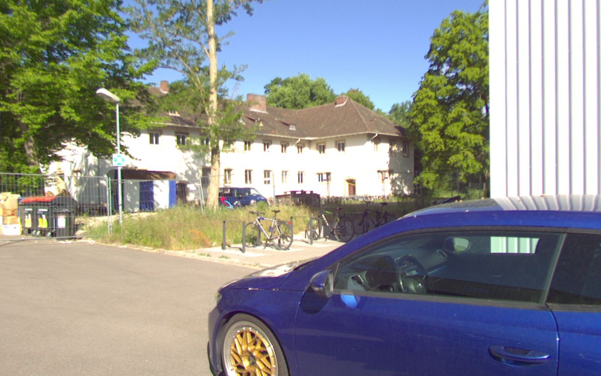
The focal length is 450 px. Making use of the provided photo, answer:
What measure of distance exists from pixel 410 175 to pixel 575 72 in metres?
50.3

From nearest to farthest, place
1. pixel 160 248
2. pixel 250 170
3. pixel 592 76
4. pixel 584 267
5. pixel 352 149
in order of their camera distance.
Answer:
pixel 584 267 < pixel 592 76 < pixel 160 248 < pixel 250 170 < pixel 352 149

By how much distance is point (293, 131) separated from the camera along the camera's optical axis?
53.7m

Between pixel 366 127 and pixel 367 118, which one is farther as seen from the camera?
pixel 367 118

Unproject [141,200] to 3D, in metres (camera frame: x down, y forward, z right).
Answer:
(0.67, 25.59, -9.26)

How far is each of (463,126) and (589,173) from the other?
1663 inches

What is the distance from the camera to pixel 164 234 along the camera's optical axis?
38.3 feet

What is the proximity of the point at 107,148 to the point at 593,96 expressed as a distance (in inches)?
681

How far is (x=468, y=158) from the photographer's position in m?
42.4

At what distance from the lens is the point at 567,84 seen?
610 centimetres

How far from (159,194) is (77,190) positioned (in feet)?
44.6

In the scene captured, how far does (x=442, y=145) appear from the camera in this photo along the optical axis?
43752 millimetres

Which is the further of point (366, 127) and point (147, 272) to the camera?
point (366, 127)

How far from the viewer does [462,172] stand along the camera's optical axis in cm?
4478

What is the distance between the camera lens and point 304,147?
2104 inches

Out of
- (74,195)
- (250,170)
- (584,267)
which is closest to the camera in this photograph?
(584,267)

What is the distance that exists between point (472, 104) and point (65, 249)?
133 feet

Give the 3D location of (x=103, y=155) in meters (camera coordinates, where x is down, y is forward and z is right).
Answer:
(-1.32, 18.20, -8.21)

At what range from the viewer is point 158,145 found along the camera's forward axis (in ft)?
134

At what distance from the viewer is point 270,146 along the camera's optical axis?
162 feet

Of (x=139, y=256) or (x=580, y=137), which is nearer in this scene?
(x=580, y=137)

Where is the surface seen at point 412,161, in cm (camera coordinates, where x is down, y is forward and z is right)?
(-312, 5623, 1337)

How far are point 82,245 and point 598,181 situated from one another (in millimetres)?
13970
